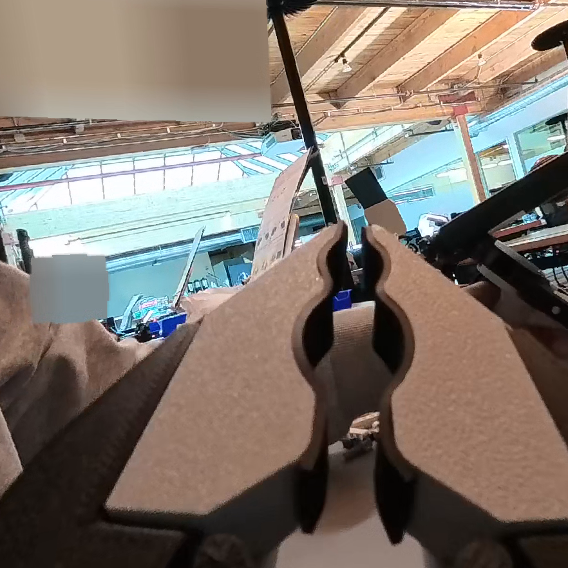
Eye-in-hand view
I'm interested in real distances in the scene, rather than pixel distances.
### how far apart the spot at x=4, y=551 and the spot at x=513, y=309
Around 34.6 cm.

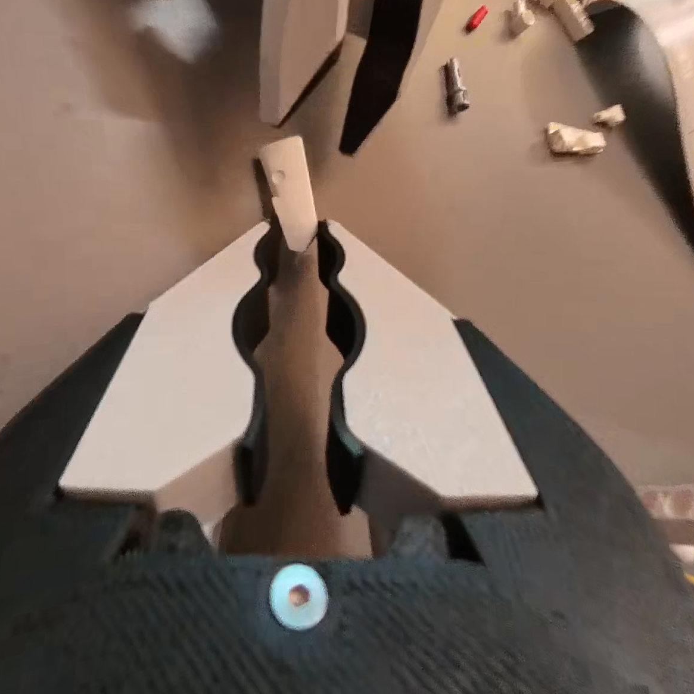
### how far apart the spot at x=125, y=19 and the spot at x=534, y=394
Around 15.5 cm.

